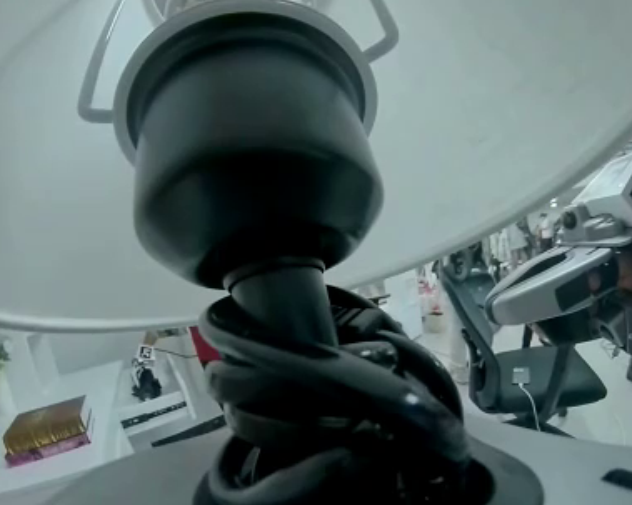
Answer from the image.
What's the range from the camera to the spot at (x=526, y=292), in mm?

139 millimetres

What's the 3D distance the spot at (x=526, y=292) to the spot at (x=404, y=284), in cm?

295.3 centimetres

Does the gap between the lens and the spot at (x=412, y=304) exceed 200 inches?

no

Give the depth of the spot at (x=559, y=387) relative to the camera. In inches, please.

22.8 inches

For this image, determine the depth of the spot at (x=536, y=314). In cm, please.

13.5 centimetres

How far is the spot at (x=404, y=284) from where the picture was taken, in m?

2.920 metres

